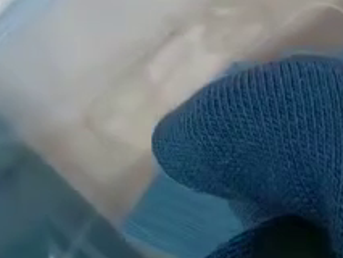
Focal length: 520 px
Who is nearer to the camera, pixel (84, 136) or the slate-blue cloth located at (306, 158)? the slate-blue cloth located at (306, 158)
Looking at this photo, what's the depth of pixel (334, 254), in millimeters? 77mm
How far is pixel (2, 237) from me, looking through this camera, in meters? 0.300m
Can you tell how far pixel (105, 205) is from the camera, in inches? 11.0in
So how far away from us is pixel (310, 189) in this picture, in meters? 0.086m
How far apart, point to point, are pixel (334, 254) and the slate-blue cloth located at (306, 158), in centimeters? 1.8cm
